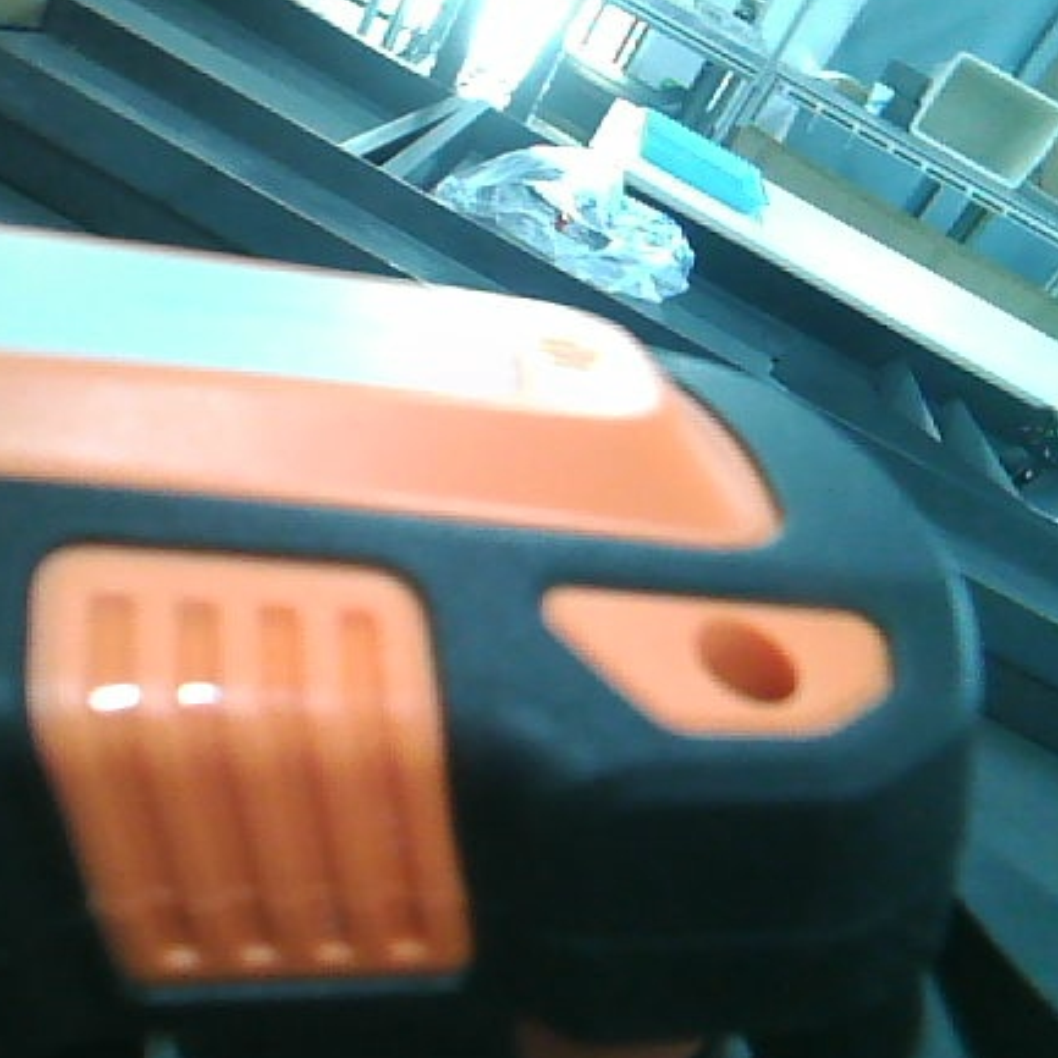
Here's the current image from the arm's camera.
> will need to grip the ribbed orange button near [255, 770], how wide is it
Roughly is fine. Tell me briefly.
Roughly 0.02 m.
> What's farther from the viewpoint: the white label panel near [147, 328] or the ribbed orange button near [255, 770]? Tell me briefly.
The white label panel, it's more distant.
